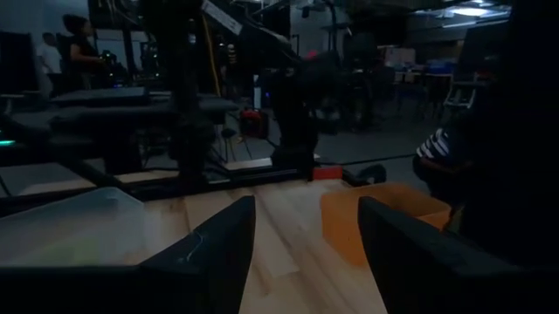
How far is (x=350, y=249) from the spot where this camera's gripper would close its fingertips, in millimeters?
341

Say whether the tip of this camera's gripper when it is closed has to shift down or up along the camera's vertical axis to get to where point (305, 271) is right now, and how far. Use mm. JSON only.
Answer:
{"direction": "down", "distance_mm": 143}

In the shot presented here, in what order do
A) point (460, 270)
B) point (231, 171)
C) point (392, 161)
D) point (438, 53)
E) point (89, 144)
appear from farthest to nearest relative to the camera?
point (438, 53), point (392, 161), point (89, 144), point (231, 171), point (460, 270)

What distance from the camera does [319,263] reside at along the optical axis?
41.8 cm

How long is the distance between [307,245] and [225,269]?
1.344ft

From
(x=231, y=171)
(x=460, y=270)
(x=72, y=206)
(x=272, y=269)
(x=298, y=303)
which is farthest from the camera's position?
(x=231, y=171)

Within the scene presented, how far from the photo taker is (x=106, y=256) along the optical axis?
1.331ft

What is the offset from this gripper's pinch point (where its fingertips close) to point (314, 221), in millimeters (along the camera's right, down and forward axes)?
(51, 101, 420)

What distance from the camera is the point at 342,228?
1.399ft

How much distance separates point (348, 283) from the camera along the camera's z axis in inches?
15.02

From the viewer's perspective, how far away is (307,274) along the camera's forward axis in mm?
398

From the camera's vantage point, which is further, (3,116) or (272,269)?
(3,116)

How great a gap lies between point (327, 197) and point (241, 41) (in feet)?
1.00

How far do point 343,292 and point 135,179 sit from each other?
54.3cm

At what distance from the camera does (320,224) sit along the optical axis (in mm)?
519

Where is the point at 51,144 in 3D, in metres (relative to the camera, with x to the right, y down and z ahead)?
(-0.420, -0.025, 0.511)

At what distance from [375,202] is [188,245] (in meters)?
0.06

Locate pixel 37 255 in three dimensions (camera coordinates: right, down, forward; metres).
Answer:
(-0.291, 0.116, 0.334)

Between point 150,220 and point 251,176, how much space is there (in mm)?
247

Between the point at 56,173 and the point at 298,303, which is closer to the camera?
the point at 298,303

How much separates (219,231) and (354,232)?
1.186 ft

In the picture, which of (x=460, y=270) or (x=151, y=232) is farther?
(x=151, y=232)

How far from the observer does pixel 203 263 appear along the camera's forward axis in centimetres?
5.9

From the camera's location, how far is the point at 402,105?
492.7 cm

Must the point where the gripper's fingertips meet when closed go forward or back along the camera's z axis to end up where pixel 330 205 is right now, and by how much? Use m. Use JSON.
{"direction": "forward", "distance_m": 0.360}

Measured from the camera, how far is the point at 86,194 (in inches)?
18.85

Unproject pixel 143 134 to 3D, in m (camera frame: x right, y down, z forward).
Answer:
(-0.412, -0.069, 0.840)
